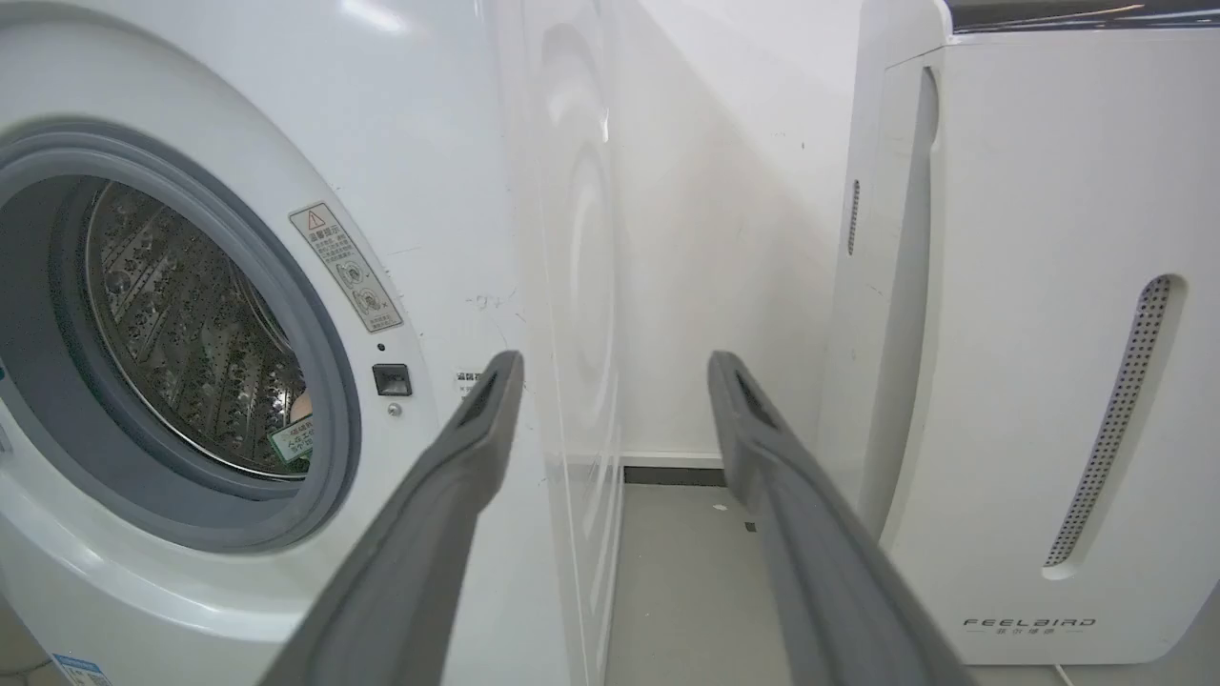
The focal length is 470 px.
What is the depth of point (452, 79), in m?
0.217
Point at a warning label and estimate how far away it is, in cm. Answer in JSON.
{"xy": [315, 222], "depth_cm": 27.0}
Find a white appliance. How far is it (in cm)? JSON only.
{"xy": [1014, 451], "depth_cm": 41.8}
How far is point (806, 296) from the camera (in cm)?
75.2
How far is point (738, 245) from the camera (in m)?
0.740
